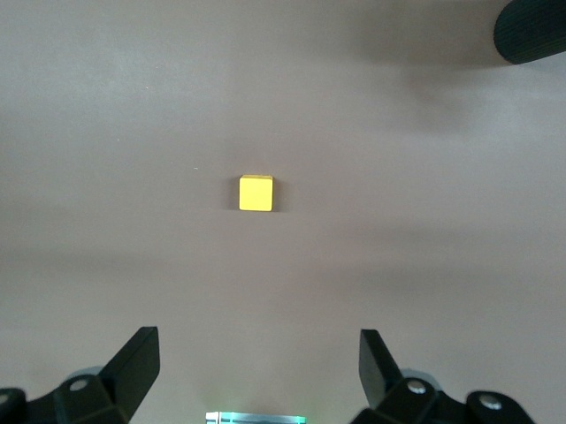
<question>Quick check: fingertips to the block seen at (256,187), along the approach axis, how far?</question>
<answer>0.366 m</answer>
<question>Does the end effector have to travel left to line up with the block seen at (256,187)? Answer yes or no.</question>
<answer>Yes</answer>
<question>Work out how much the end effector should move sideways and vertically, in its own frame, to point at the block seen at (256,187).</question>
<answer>Left by 0.029 m / up by 0.057 m</answer>
